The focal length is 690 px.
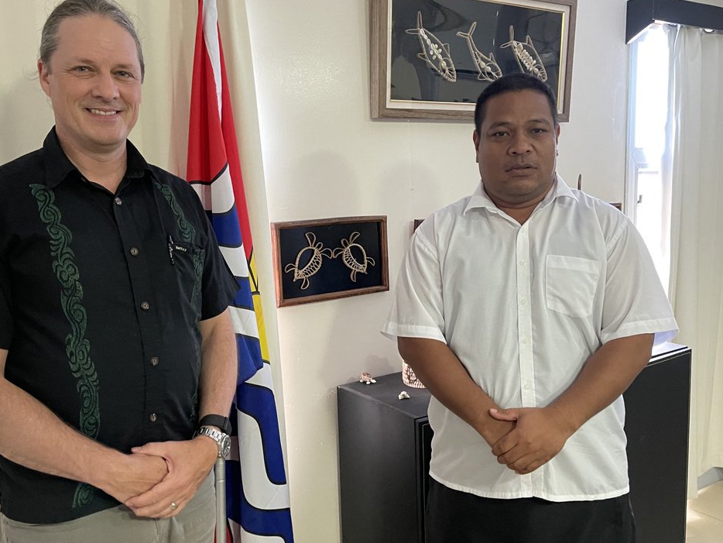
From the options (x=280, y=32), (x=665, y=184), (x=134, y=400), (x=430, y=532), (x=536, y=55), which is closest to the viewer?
(x=134, y=400)

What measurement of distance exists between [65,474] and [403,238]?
1.43 metres

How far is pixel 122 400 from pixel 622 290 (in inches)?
40.5

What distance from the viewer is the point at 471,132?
248cm

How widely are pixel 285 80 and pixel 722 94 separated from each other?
2193 millimetres

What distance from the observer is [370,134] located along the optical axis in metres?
2.23

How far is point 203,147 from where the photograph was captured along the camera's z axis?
1.79 metres

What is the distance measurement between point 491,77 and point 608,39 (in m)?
0.74

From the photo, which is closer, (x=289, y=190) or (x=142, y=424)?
(x=142, y=424)

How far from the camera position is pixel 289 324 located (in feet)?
6.95

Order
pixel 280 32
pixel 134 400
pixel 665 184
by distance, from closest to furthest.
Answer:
pixel 134 400, pixel 280 32, pixel 665 184

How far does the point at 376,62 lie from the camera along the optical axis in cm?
215

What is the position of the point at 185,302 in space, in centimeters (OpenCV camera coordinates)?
(-34, 6, 134)

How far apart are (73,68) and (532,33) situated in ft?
5.76

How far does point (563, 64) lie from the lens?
2.58 m

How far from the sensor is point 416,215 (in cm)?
237

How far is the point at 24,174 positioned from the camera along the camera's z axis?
4.04ft

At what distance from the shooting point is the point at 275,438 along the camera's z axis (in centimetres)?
184

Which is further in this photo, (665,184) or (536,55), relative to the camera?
(665,184)

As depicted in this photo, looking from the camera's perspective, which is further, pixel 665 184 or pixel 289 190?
pixel 665 184

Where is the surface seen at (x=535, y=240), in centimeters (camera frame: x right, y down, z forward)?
(38, -7, 149)

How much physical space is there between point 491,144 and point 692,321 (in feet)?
6.79

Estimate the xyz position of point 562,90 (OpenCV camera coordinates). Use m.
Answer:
(0.76, -0.69, 2.61)
